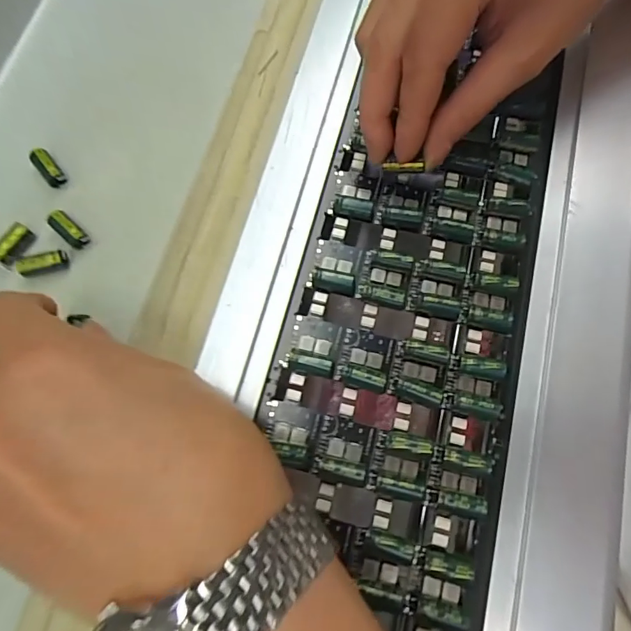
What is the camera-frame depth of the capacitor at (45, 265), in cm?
21.7
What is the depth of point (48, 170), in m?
0.229
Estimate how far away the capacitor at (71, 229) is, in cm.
22.2
